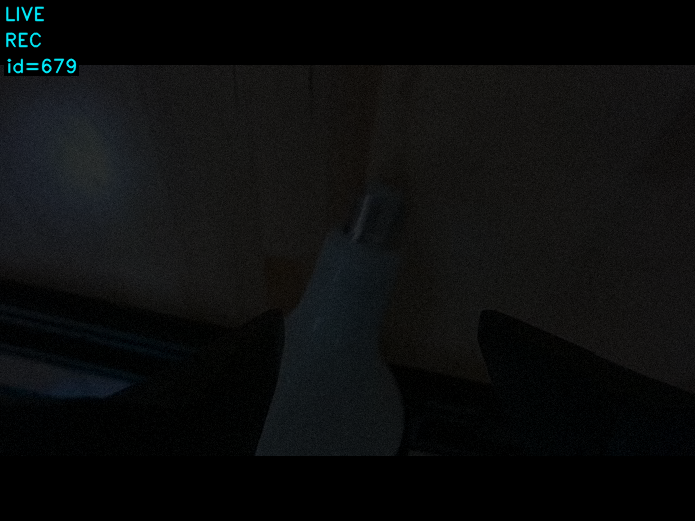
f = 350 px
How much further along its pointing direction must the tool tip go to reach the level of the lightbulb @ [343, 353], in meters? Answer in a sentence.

Depth-wise, along the approach, the lightbulb @ [343, 353] lies in front of the fingers by 0.036 metres.

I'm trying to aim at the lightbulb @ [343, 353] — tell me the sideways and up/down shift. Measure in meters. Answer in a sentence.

The sideways and vertical offset from the gripper's axis to the lightbulb @ [343, 353] is 0.014 metres left and 0.035 metres down.

